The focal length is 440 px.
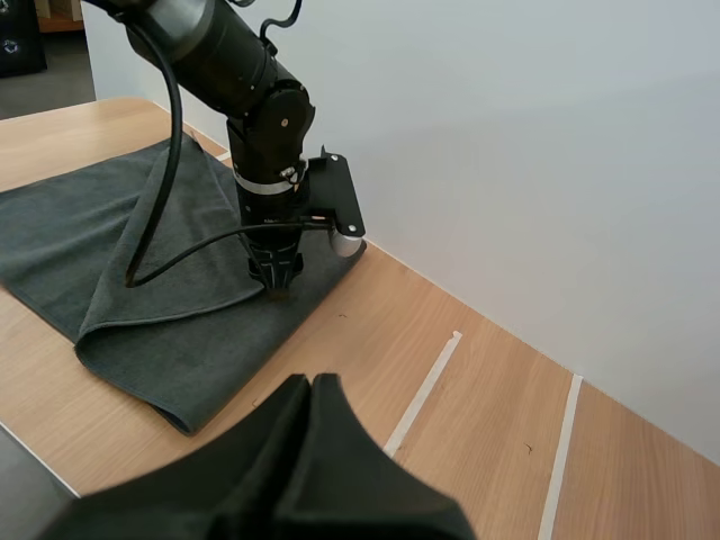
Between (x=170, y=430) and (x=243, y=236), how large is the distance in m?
0.190

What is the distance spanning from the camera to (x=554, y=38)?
0.409m

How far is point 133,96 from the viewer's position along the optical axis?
29.56 inches

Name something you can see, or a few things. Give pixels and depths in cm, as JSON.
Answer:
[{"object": "towel", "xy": [69, 235], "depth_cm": 48.4}, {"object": "tape", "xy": [423, 393], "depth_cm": 48.4}]

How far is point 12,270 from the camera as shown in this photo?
1.413 ft

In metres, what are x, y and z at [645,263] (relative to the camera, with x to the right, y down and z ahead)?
(0.304, -0.011, 0.469)

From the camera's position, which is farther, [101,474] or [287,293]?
[287,293]

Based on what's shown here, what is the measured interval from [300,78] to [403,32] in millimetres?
158

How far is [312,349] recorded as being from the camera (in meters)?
0.480

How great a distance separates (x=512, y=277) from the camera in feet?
1.832

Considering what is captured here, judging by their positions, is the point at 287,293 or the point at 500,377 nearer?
the point at 287,293

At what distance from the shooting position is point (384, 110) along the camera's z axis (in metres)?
0.534

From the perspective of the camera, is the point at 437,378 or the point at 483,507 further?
the point at 437,378

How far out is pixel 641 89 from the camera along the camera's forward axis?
396 millimetres

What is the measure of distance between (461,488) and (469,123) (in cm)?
38.5

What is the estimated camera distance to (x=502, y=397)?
513 millimetres

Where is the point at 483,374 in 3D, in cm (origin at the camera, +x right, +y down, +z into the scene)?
(14.4, 12.2, 53.1)

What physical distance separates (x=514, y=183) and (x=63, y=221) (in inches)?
20.46
